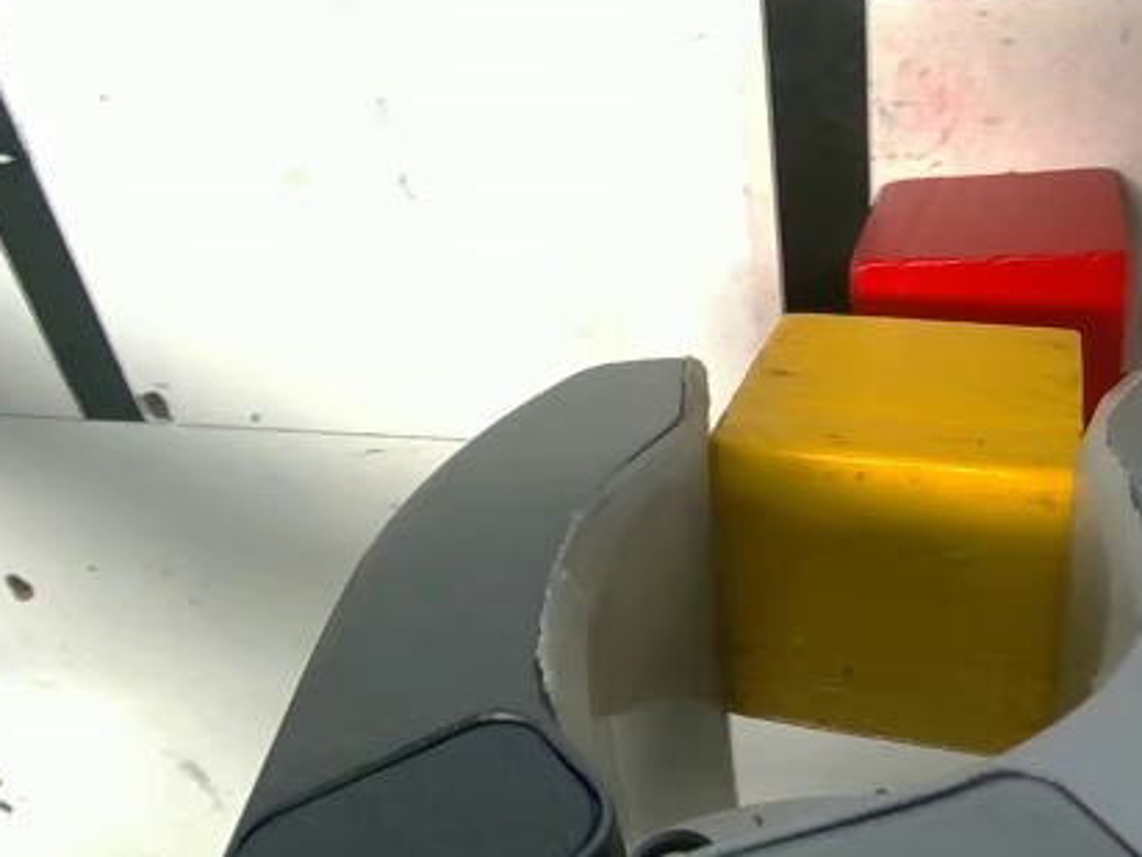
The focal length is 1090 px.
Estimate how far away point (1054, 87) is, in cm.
18.2
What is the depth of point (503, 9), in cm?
19.7
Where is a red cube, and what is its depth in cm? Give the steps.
Pixel: (957, 248)
Opposite edges: (852, 295), (1126, 295)
Span in pixels = 1126 - 852 = 274 px
Physical span ≈ 4.0 cm
Depth = focal length · physical span / span in pixels = 1090 · 4.0 / 274 = 15.9 cm
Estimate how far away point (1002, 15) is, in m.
0.18
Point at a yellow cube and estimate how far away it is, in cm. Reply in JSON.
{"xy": [891, 456], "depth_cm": 11.3}
